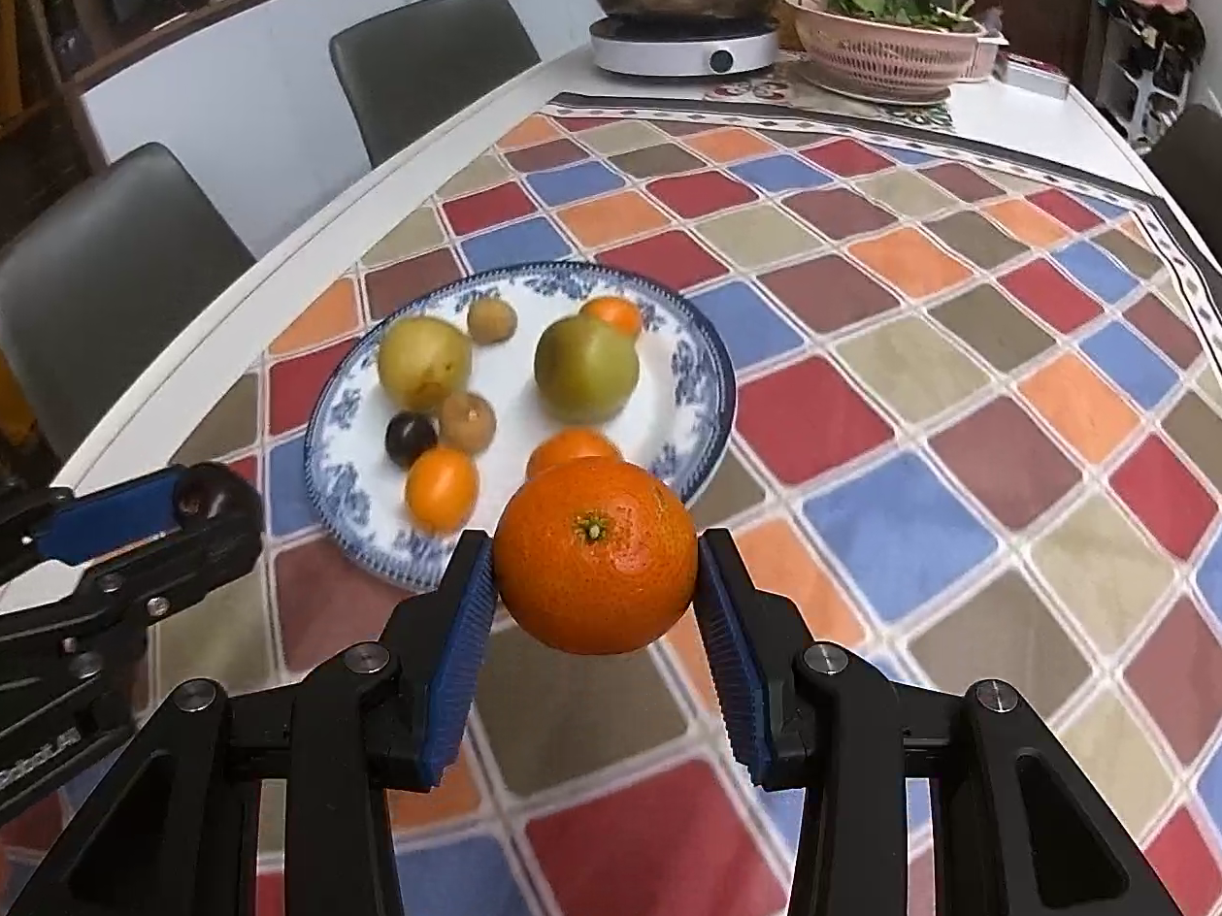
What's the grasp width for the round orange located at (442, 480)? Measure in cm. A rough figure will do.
3 cm
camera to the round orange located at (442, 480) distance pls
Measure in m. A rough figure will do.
0.24 m
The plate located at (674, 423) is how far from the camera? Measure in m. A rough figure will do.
0.27 m
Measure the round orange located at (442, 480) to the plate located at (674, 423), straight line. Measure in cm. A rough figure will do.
11 cm
